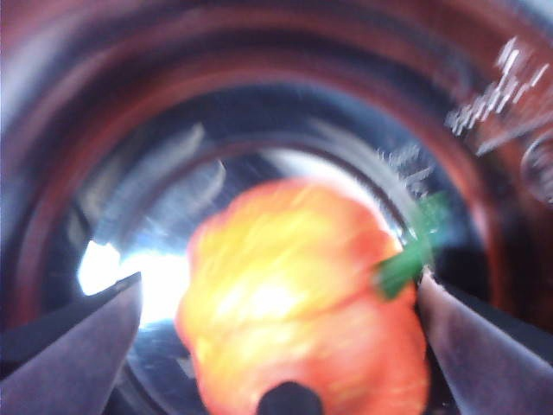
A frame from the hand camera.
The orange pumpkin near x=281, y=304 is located 3.8 centimeters from the end effector's fingertips.
